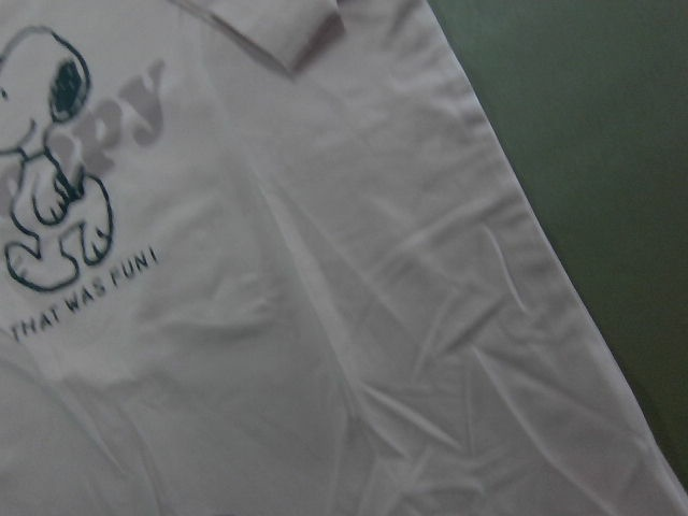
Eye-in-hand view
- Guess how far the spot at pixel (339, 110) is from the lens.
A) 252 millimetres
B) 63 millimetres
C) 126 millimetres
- A
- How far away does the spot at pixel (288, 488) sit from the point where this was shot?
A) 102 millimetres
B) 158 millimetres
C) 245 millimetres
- C
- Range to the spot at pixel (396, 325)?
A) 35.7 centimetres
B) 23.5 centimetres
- B
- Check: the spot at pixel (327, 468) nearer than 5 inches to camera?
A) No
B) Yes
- A
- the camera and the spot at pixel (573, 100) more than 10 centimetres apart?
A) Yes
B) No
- A
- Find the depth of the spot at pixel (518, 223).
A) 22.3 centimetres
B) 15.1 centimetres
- A
